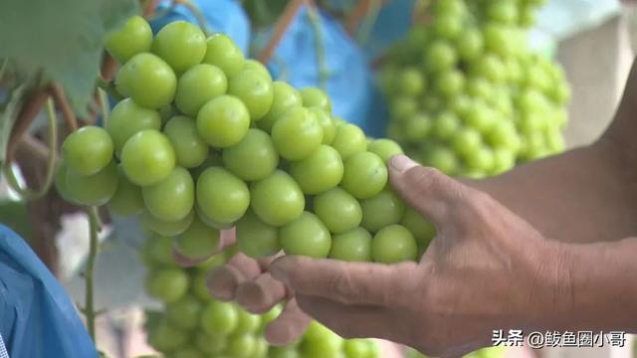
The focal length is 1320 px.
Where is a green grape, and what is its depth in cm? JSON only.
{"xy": [147, 81], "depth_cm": 62.2}
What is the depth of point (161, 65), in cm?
62.9
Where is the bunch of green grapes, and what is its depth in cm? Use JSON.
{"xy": [236, 157], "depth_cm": 63.0}
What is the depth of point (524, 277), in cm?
65.2
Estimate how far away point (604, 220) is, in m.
0.83
